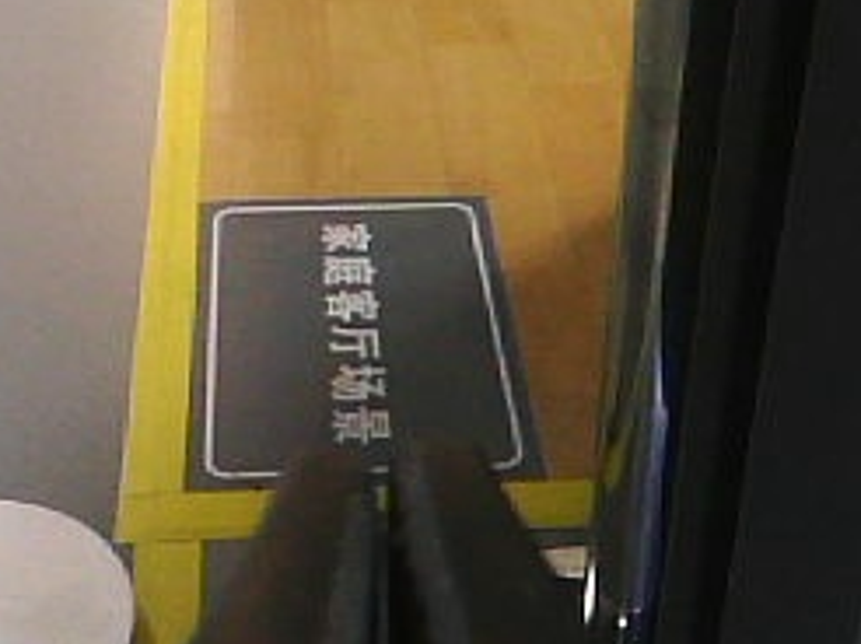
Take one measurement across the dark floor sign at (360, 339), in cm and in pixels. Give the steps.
Actual size ≈ 30.2 cm
Endpoints: (202, 346), (514, 334)
Size in the image = √((514 − 202)² + (346 − 334)²) = 312 px
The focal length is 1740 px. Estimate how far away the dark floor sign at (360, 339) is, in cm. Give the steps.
Distance = focal length × actual size / size in the image = 1740 × 30.2 / 312 = 168.4 cm
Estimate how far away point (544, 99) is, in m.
2.097
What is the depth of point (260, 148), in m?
2.002
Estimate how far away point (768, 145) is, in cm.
36.4
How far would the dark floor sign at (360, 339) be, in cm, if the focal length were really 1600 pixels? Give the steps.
Distance = focal length × actual size / size in the image = 1600 × 30.2 / 312 = 154.9 cm
